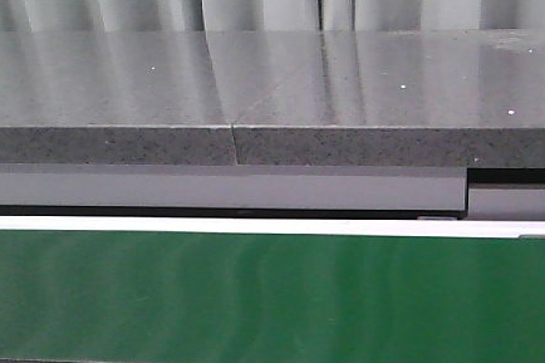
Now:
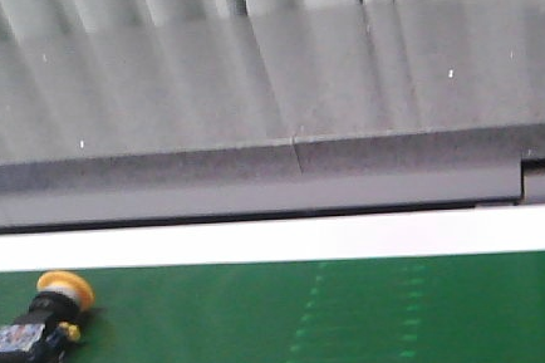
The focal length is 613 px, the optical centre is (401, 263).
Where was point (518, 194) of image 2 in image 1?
[461, 207]
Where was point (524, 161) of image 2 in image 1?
[470, 170]
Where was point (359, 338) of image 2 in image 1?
[278, 308]
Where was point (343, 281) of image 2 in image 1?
[267, 256]
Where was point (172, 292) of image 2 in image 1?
[72, 256]
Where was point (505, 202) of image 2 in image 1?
[448, 217]
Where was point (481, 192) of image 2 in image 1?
[424, 204]
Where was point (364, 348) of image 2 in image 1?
[282, 317]
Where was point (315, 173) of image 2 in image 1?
[253, 165]
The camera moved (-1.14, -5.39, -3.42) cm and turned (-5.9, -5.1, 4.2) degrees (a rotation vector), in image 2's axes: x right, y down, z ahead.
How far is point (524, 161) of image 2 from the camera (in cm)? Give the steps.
Match in image 1: (470, 170)
Lens distortion: small
With the camera's turn undone = (470, 170) rotated by (5.9, 5.1, -4.2) degrees = (518, 95)
Disparity in y = 95 - 161 = -66 px
Pixels from centre = 95 - 263 = -168 px
Depth = (focal length * move down - pixels from centre * move ahead) / disparity = (613 * (-5.39) - (-168) * (-3.42)) / (-66) = (-3304.07 - 574.56) / (-66) = -3878.63 / (-66) = 58.8 cm
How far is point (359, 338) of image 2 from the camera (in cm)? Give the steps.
Match in image 1: (278, 308)
Lens distortion: small
With the camera's turn undone = (278, 308) rotated by (5.9, 5.1, -4.2) degrees = (335, 251)
Disparity in y = 251 - 338 = -87 px
Pixels from centre = 251 - 263 = -12 px
Depth = (focal length * move down - pixels from centre * move ahead) / disparity = (613 * (-5.39) - (-12) * (-3.42)) / (-87) = (-3304.07 - 41.04) / (-87) = -3345.11 / (-87) = 38.4 cm
